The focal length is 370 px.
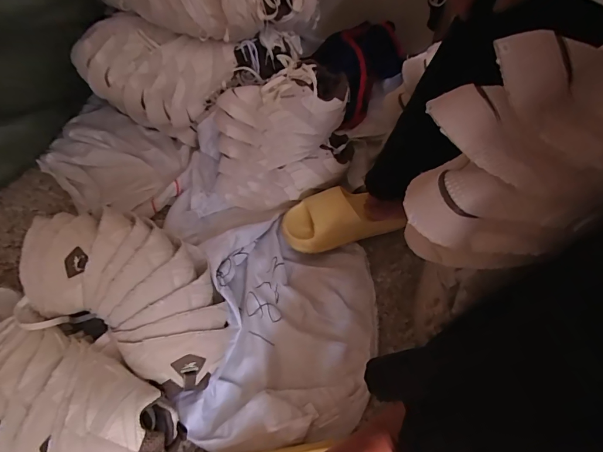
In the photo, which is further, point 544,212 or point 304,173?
point 304,173

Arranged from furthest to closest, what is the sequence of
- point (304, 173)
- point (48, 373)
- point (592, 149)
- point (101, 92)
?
point (101, 92) > point (304, 173) > point (48, 373) > point (592, 149)

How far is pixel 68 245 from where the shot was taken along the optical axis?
547mm

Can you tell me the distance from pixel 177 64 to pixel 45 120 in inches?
15.25

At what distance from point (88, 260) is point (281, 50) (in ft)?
1.84

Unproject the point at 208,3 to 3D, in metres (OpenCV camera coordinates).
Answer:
(-0.155, -0.376, 0.634)

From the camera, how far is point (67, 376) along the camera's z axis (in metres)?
0.47

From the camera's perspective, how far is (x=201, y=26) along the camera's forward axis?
0.67 metres

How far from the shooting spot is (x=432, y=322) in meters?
0.48

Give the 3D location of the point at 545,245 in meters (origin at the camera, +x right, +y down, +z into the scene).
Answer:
(0.195, 0.016, 0.284)

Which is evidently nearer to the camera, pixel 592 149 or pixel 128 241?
pixel 592 149

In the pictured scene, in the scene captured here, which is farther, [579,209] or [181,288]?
[181,288]

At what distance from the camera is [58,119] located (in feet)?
2.97

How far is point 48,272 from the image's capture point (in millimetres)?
541

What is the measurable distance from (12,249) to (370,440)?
0.75 m

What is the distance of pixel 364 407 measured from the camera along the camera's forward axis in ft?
1.75

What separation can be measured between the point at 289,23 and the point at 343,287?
54.6 cm

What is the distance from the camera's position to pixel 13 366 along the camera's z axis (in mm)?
491

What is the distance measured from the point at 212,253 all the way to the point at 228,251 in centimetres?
3.0

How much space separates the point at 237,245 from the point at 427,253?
0.38 metres

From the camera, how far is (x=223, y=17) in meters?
0.67

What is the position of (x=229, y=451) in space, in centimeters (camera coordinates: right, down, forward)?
(-9.6, 30.4, 50.4)

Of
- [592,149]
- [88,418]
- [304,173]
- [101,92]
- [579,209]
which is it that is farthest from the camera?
[101,92]
